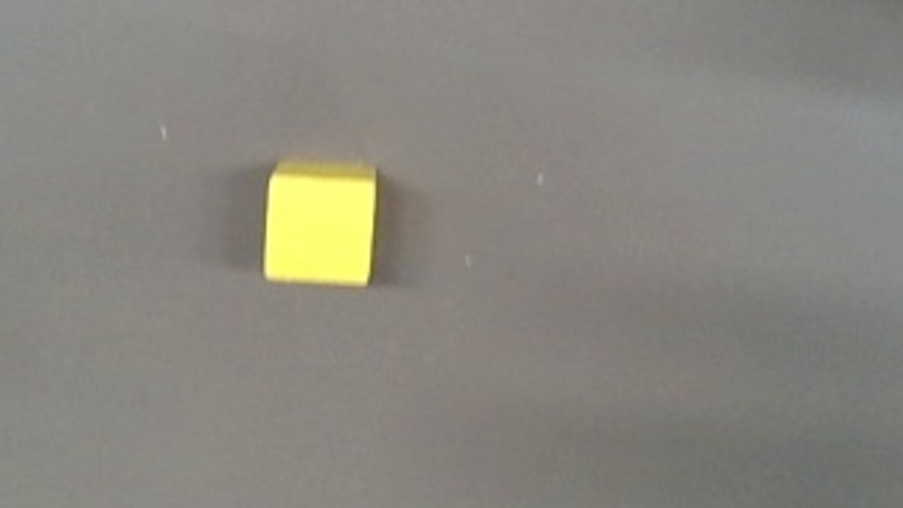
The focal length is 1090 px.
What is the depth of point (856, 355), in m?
0.563
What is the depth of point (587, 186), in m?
0.552
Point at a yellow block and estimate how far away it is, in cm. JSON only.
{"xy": [321, 200], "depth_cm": 50.2}
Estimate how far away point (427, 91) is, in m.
0.546
